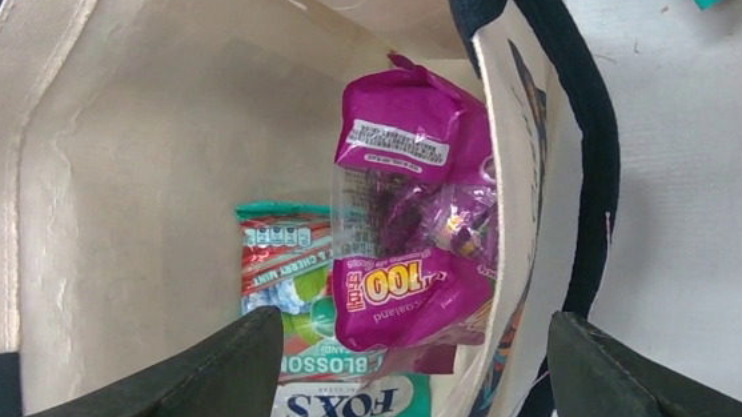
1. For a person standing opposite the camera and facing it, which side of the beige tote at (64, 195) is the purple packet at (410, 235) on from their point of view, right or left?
Left
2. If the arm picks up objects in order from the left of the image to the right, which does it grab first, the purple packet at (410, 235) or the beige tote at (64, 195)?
The beige tote
